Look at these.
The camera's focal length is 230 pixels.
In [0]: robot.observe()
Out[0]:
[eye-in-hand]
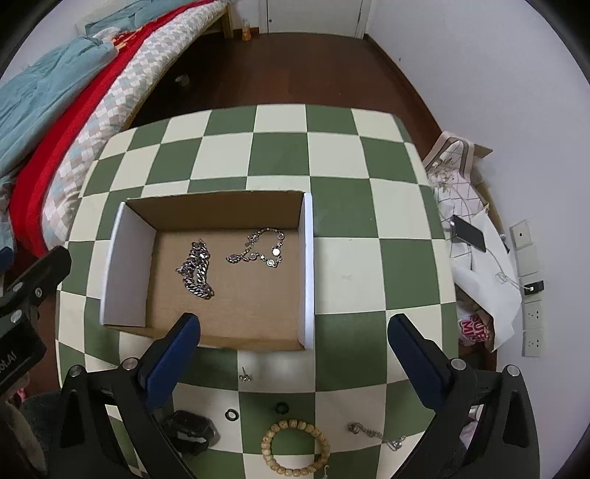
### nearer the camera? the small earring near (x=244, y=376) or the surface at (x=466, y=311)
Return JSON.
{"estimate": "small earring near (x=244, y=376)"}

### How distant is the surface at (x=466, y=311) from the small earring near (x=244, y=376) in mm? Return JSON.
{"estimate_mm": 636}

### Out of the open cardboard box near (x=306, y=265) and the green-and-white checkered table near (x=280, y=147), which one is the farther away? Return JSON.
{"estimate": "green-and-white checkered table"}

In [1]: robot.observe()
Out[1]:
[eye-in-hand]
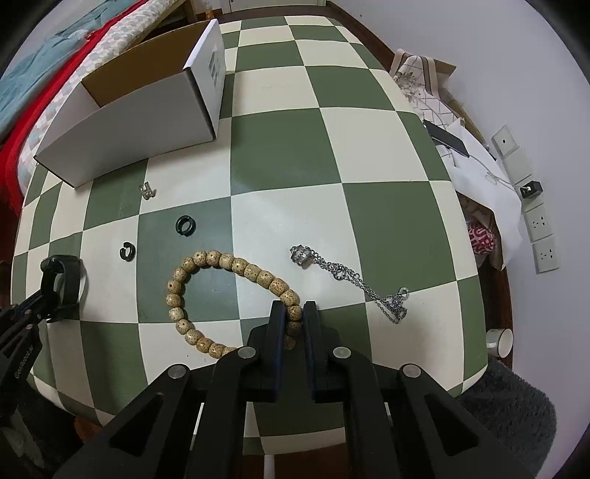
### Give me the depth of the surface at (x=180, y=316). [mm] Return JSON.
{"estimate_mm": 124}

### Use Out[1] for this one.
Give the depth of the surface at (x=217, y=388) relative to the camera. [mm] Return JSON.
{"estimate_mm": 55}

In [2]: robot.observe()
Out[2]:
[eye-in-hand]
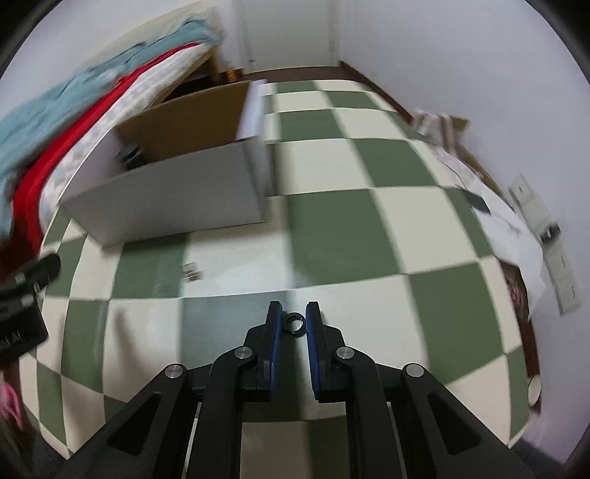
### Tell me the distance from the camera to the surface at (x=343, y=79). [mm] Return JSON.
{"estimate_mm": 1466}

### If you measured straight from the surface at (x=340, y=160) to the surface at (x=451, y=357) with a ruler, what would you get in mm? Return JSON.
{"estimate_mm": 188}

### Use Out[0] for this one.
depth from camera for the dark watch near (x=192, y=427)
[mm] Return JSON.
{"estimate_mm": 155}

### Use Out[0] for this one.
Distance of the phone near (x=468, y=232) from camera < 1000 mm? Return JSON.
{"estimate": true}

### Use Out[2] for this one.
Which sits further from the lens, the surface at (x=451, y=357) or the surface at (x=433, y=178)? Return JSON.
{"estimate": "surface at (x=433, y=178)"}

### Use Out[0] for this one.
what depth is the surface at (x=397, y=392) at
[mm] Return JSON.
{"estimate_mm": 192}

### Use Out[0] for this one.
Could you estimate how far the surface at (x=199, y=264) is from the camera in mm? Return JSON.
{"estimate_mm": 227}

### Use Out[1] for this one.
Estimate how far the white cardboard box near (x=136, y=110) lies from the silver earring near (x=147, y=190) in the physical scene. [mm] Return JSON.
{"estimate_mm": 64}

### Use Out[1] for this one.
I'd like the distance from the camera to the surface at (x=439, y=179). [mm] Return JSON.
{"estimate_mm": 155}

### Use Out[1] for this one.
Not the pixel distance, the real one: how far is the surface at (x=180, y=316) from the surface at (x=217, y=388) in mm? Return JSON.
{"estimate_mm": 84}

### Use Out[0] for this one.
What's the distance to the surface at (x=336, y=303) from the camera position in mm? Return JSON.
{"estimate_mm": 222}

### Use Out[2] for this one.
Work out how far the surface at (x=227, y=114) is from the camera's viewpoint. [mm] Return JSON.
{"estimate_mm": 195}

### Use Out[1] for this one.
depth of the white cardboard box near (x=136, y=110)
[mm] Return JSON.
{"estimate_mm": 105}

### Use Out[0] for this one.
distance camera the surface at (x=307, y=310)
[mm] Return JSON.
{"estimate_mm": 150}

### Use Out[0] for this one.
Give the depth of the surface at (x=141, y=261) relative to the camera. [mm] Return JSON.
{"estimate_mm": 206}

